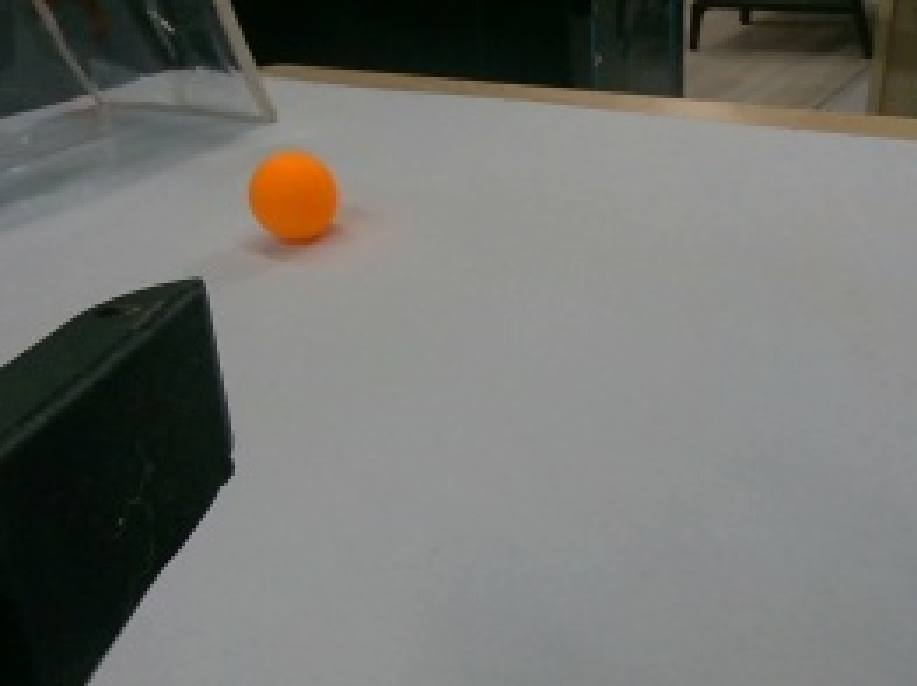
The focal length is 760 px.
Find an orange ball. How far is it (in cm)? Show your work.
Location: (292, 187)
Opposite edges: (250, 196), (337, 196)
Apparent size = 337 − 250 = 87 px
True size ≈ 3.8 cm
Distance = focal length × true size / apparent size = 760 × 3.8 / 87 = 33.2 cm
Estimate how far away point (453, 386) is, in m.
0.248
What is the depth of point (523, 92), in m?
0.620
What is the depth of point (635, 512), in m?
0.193
